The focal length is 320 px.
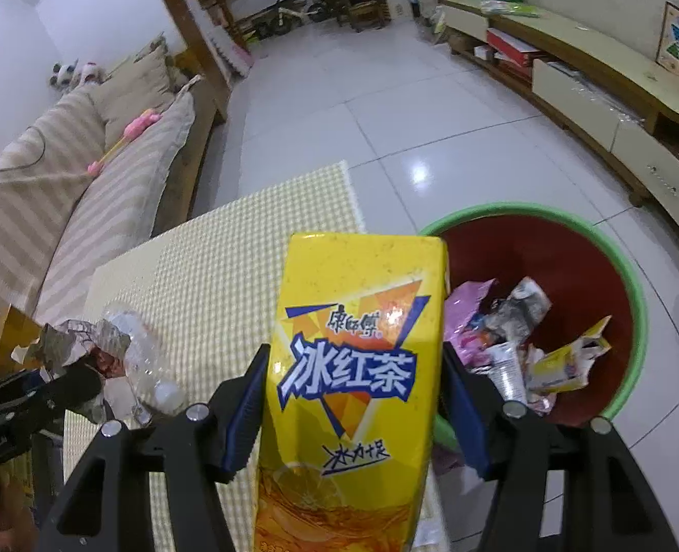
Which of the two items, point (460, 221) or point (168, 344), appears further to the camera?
point (168, 344)

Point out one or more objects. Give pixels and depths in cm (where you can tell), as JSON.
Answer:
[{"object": "bin", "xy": [582, 256], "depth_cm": 24.9}, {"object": "striped sofa", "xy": [52, 193]}, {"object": "yellow iced-tea carton", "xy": [352, 367], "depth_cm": 9.3}, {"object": "low TV cabinet", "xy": [615, 102]}]

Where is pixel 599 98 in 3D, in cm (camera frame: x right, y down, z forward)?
(85.8, -59.3, 64.7)

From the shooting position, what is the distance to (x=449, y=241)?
0.307 metres

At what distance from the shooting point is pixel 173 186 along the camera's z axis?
950 mm

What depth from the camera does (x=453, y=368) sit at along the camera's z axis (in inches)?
3.75

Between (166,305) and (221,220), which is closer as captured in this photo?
(166,305)

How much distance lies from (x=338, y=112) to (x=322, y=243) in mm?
1546

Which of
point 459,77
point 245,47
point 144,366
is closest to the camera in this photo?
point 144,366

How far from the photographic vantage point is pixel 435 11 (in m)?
1.611

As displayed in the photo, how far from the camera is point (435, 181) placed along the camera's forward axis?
0.987 metres

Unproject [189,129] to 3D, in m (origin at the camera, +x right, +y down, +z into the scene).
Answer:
(-0.672, -0.636, 1.170)

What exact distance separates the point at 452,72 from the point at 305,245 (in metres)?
1.825

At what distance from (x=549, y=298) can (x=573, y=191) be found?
759 millimetres

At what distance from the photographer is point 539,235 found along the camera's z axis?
28.4cm

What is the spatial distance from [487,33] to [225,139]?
1541mm

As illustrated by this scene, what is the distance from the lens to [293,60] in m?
2.281

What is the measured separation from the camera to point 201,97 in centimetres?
143.8
